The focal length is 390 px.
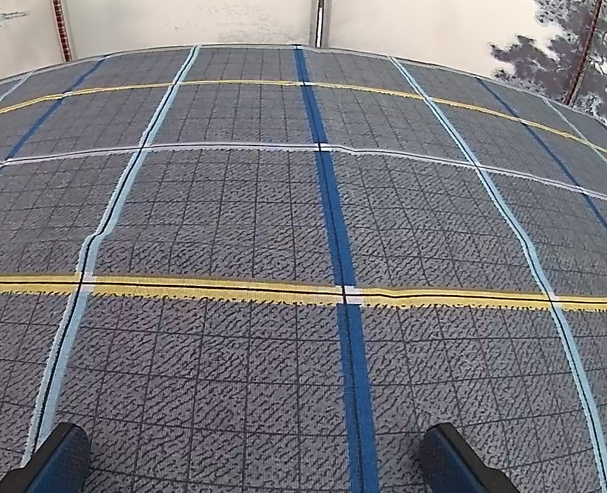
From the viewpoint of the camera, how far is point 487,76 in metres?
0.631

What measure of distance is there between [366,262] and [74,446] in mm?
127

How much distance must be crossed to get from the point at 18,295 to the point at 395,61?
1.333ft

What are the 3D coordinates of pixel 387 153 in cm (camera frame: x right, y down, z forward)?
(5.1, -5.7, 23.1)

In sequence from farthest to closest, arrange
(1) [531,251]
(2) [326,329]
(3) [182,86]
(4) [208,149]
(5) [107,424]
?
(3) [182,86]
(4) [208,149]
(1) [531,251]
(2) [326,329]
(5) [107,424]

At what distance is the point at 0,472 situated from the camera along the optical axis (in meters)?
0.081

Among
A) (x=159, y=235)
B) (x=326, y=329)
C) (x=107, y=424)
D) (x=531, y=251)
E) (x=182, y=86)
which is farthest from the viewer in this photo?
(x=182, y=86)

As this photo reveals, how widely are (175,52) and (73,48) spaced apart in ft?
1.506

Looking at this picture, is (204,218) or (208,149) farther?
(208,149)

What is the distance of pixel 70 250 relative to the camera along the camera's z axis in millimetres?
153

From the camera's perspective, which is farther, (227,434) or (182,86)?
(182,86)

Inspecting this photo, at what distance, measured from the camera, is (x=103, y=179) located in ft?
0.630

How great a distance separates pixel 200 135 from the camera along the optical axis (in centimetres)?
22.8

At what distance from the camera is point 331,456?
103 millimetres

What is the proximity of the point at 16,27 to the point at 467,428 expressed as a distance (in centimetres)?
102.1

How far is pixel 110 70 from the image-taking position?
32.8cm

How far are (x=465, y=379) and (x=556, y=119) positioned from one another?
1.275 feet

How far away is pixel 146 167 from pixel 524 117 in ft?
1.150

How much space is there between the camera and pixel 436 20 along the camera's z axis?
1.948ft

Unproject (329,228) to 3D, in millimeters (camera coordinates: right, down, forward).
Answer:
(12, -8, 175)

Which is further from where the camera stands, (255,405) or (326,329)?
(326,329)

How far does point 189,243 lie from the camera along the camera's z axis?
0.160 m

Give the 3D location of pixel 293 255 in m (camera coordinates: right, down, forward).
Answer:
(-0.004, 0.004, 0.160)
